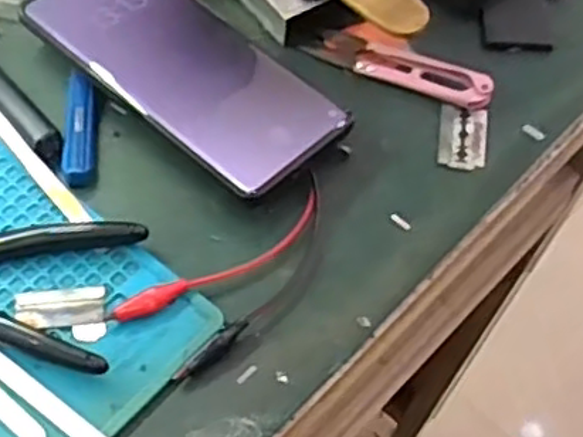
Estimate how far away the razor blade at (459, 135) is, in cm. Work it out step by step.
Opposite edges: (462, 110), (462, 171)
Real size ≈ 3.1 cm
Size in the image = 171 - 110 = 61 px
Focal length ≈ 840 px
Depth = focal length * real size / size in the image = 840 * 3.1 / 61 = 42.7 cm
